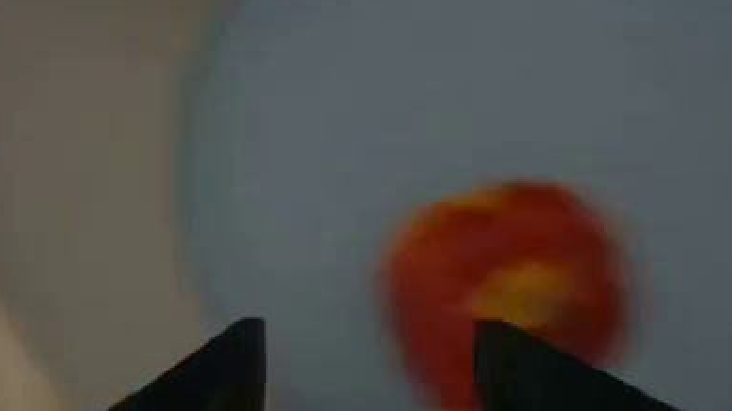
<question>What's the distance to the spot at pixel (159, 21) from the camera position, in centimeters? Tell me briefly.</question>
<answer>About 27.6 cm from the camera.</answer>
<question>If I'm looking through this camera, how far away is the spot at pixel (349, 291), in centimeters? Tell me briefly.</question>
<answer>Depth: 24.2 cm.</answer>
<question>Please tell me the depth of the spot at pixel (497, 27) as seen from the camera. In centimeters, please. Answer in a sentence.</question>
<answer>It's 24.9 cm away.</answer>
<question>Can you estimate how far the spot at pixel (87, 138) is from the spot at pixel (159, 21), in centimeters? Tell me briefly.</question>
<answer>6.2 cm</answer>
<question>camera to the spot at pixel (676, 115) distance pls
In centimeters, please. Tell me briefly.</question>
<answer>Maybe 23.8 cm.</answer>
